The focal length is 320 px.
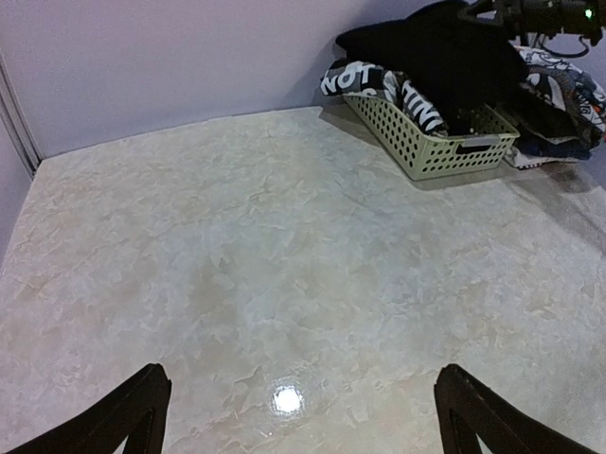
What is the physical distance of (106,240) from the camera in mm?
349

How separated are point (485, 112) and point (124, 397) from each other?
61.6 centimetres

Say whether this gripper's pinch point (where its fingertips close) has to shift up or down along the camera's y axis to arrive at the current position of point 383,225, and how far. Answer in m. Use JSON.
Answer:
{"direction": "up", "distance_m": 0.048}

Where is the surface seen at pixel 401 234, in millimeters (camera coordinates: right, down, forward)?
(122, 15, 381)

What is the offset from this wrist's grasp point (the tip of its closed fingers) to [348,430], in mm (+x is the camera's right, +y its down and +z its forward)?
(40, 122, 136)

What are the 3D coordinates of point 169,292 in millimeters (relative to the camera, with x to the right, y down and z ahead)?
(-135, 73, 310)

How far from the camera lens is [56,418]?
202mm

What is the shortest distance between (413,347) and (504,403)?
0.24 meters

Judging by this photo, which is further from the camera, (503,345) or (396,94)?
(396,94)

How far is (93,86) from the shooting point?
0.44 meters

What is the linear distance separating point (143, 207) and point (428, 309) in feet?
1.20

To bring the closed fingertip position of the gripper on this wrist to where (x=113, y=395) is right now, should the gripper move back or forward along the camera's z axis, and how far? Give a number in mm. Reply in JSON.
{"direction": "back", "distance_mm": 24}

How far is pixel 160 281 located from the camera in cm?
31.8

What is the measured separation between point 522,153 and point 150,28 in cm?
66.5

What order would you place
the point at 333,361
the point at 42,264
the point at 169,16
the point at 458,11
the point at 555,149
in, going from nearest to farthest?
1. the point at 333,361
2. the point at 42,264
3. the point at 458,11
4. the point at 169,16
5. the point at 555,149

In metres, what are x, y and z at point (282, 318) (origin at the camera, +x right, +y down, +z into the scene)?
(-0.017, 0.092, 0.300)

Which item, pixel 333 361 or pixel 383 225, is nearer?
pixel 333 361

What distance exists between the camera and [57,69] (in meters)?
0.39

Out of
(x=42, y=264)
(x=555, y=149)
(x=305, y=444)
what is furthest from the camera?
(x=555, y=149)

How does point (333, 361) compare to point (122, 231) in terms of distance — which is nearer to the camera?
point (333, 361)

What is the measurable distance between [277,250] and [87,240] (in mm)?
244

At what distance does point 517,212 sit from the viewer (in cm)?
42.1

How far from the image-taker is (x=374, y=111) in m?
0.50

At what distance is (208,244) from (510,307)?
35.8 cm

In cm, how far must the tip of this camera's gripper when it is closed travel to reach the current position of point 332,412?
18.5

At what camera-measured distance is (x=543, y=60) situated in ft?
1.32

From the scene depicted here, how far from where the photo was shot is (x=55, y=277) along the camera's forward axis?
12.01 inches
